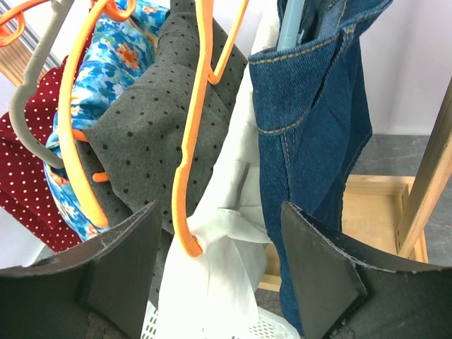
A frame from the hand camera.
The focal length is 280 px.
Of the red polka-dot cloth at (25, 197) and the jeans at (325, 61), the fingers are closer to the jeans.
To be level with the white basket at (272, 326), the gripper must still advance 0.6 cm.
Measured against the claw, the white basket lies right.
